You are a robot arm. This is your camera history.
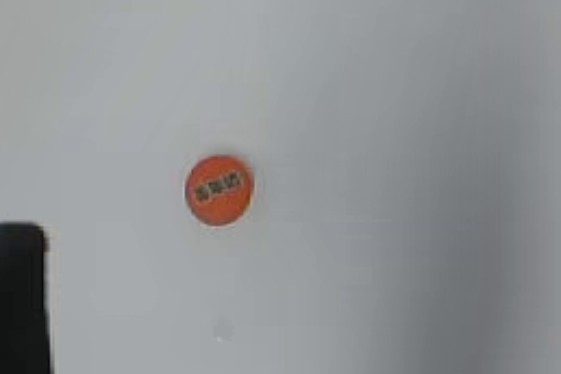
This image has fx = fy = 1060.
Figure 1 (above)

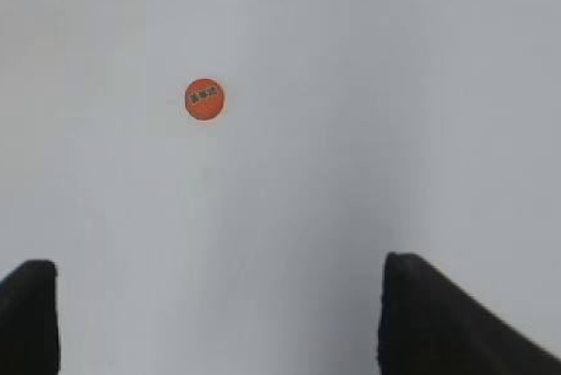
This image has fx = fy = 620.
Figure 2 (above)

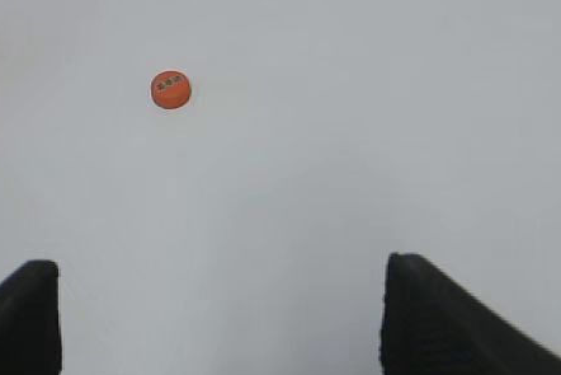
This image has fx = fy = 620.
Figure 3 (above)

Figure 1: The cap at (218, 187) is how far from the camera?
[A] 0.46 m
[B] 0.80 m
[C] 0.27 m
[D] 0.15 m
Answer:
A
